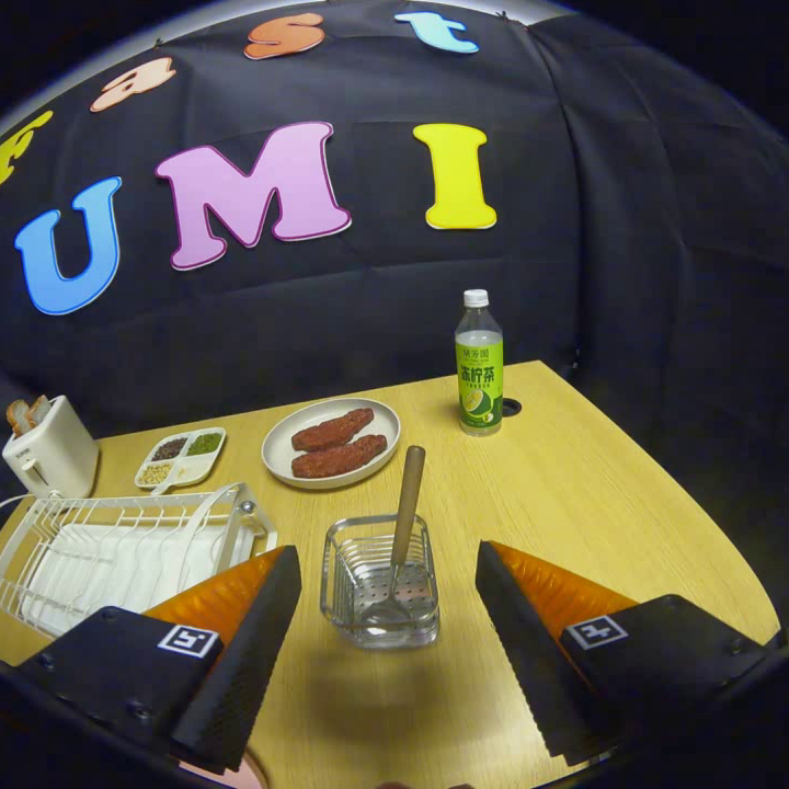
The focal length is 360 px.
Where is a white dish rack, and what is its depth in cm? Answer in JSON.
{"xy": [139, 529], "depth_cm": 35.9}
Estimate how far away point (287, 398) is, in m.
0.727
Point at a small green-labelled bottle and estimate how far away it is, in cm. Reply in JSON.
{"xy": [480, 332], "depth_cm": 40.5}
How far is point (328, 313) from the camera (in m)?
0.659
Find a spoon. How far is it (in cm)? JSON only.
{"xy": [387, 612], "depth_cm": 24.1}
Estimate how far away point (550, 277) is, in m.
0.714
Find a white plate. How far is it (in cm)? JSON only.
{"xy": [329, 409], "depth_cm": 57.9}
